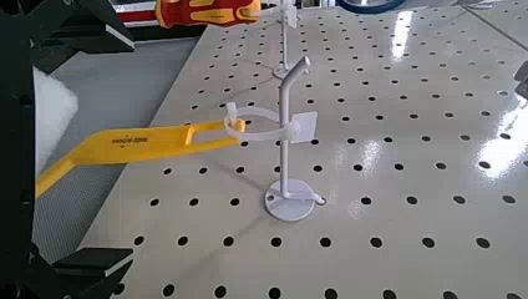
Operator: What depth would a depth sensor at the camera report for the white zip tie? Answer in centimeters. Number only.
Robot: 13.0
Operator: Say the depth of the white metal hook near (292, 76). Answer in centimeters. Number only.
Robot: 10.9
